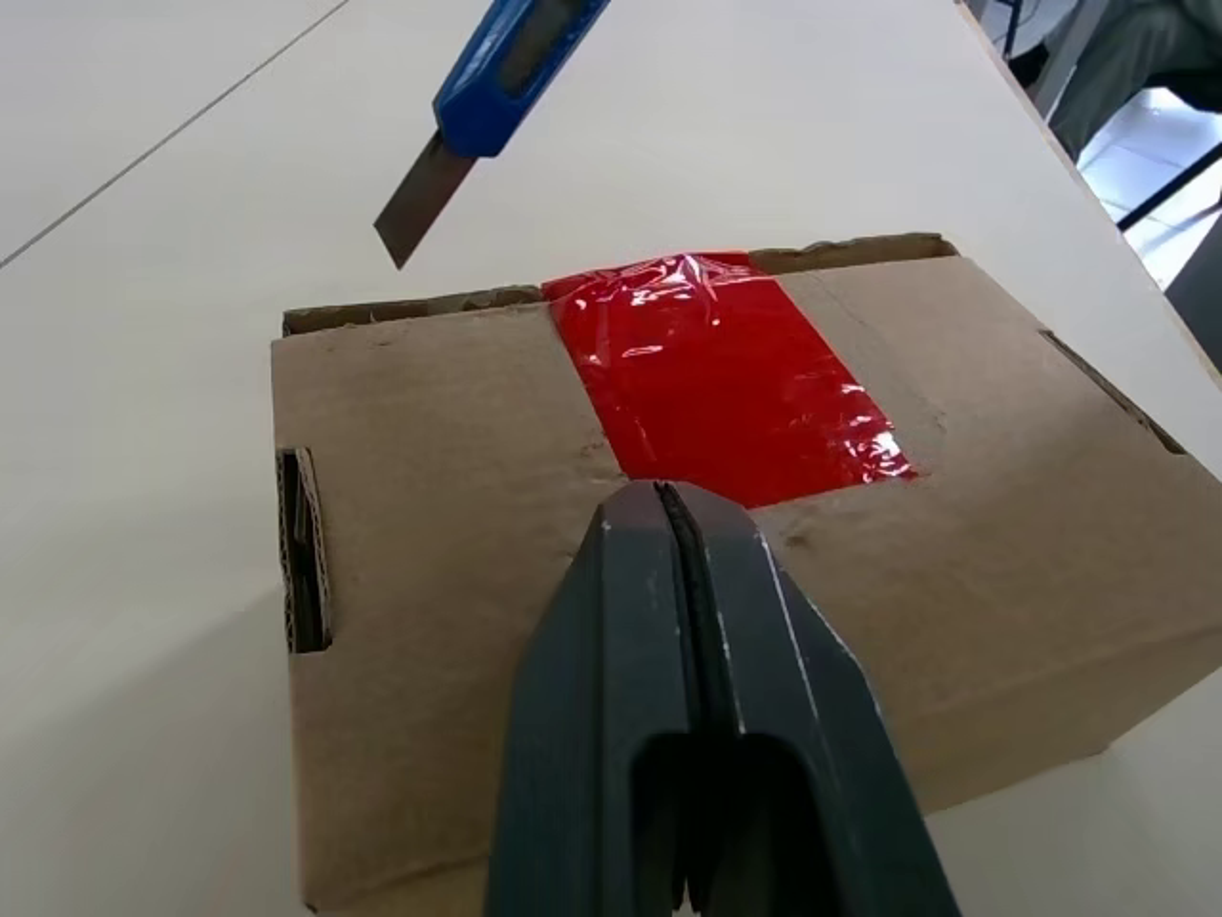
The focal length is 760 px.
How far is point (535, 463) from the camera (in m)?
0.112
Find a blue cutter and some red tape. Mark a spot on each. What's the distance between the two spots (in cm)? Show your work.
Blue cutter: pixel (524, 39), depth ≈ 11.2 cm
Red tape: pixel (718, 390), depth ≈ 12.6 cm
Offset in the image plane ≈ 6.0 cm
Depth offset = 12.6 − 11.2 = 1.4 cm
Distance = √(offset in the image plane² + depth offset²) = √(6.0² + 1.4²) = 6.2 cm
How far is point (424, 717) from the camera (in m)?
0.084
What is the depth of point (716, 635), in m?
0.063
